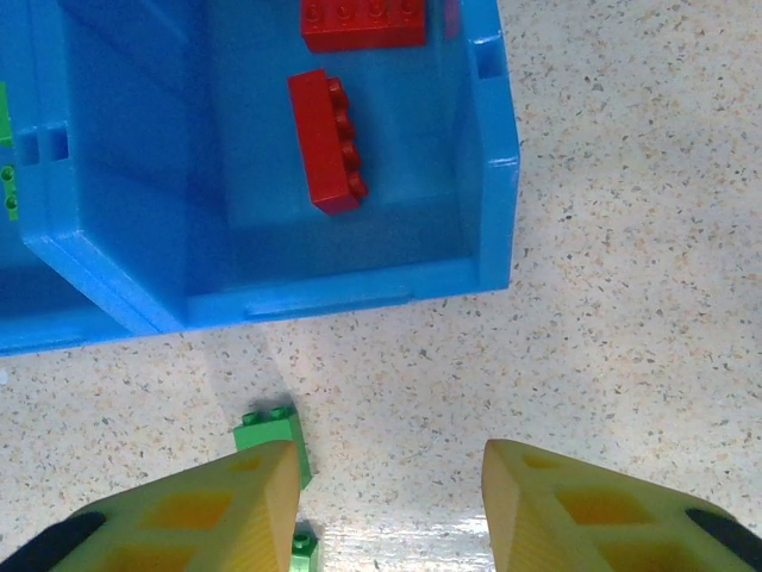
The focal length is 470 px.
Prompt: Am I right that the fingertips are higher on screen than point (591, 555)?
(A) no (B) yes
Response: B

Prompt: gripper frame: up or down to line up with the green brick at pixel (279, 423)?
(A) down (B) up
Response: A

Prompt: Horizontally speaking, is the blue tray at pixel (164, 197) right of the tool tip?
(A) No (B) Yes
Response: A

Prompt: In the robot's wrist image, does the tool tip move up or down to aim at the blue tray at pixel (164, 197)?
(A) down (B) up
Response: B

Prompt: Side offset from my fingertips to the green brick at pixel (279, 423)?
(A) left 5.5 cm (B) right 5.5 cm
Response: A

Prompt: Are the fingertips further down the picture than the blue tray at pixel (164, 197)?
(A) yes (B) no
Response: A

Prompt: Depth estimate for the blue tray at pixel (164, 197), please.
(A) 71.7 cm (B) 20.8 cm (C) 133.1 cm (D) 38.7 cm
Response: B

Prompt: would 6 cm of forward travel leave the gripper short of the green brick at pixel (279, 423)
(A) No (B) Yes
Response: B

